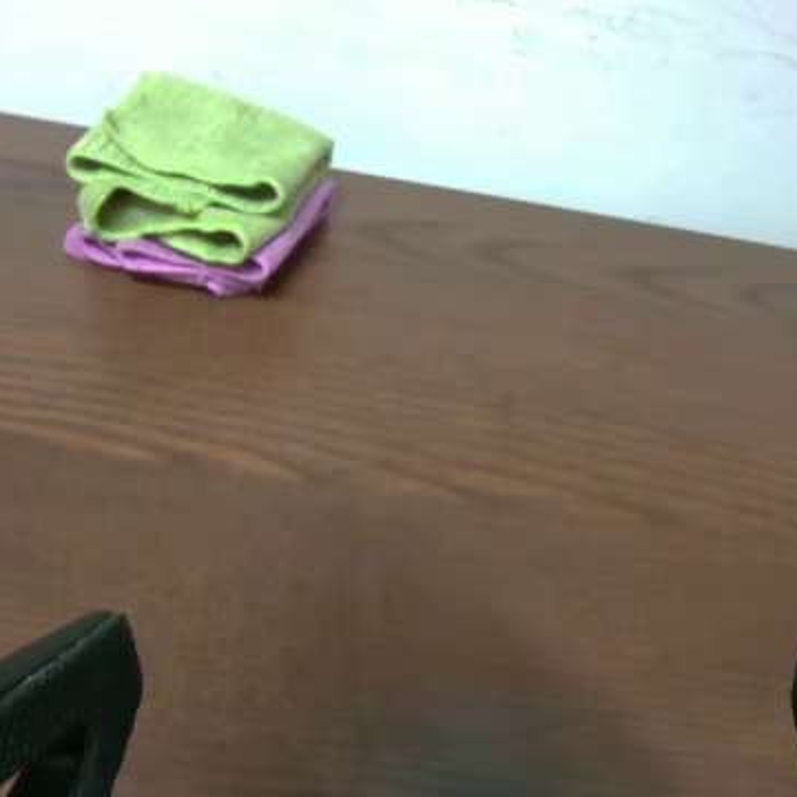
To get my fingers lined up with the purple cloth at (138,255), which way and how far do I move sideways? (in centimetres) Format: JSON Positive means right.
=> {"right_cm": -18.5}
Quick check: fingertips to the purple cloth at (138,255), along the approach axis, how far? (in centimetres) Format: JSON
=> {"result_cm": 33.0}
